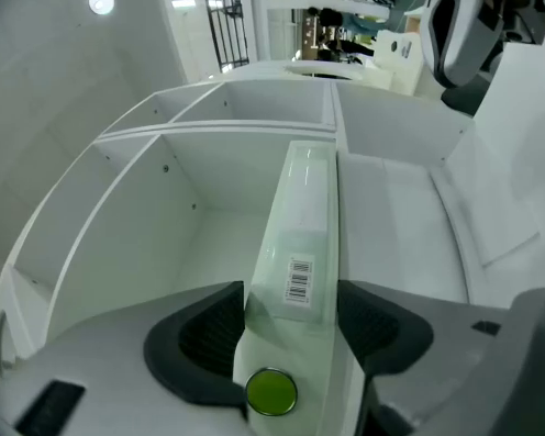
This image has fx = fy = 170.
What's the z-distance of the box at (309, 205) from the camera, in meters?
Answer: ~0.117 m
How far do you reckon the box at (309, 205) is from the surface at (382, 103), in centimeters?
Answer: ~48.8 cm
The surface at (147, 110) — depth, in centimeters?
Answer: ~44.8 cm
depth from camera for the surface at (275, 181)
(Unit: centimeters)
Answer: ~31.0 cm
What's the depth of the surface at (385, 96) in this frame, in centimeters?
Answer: ~32.8 cm
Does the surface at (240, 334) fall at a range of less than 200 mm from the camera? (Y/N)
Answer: Y
